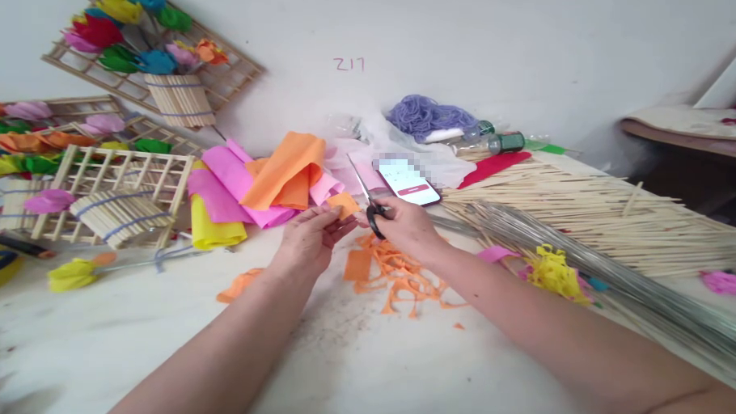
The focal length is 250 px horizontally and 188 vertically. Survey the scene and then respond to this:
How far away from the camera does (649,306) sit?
0.898ft

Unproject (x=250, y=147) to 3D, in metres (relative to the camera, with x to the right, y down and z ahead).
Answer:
(-0.274, -0.187, 0.603)

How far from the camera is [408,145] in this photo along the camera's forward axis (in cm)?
56.0

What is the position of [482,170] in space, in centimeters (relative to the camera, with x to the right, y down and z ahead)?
(23.4, -9.9, 49.4)

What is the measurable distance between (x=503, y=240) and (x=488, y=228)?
3.0cm

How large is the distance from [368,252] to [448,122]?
0.423m

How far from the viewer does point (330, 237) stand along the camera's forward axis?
34.4 cm

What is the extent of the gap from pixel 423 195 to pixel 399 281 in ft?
0.667

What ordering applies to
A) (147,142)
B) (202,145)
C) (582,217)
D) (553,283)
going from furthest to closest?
1. (202,145)
2. (147,142)
3. (582,217)
4. (553,283)

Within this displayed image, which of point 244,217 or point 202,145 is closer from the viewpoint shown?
point 244,217

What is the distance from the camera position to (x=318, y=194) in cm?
43.6

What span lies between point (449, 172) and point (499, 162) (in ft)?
0.479

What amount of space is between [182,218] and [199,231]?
77mm

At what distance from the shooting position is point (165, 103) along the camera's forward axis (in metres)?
0.445

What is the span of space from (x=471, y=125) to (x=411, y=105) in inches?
5.74

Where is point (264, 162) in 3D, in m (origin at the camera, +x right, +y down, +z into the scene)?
(-0.189, -0.111, 0.473)

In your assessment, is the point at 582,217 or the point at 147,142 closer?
the point at 582,217

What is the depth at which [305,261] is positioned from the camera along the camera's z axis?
0.900 feet

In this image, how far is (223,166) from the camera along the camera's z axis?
1.599ft

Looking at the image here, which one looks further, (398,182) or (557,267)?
(398,182)

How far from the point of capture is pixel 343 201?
0.336 m

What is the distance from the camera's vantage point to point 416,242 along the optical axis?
0.845ft

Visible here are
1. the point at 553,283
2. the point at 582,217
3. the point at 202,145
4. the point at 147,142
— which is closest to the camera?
the point at 553,283
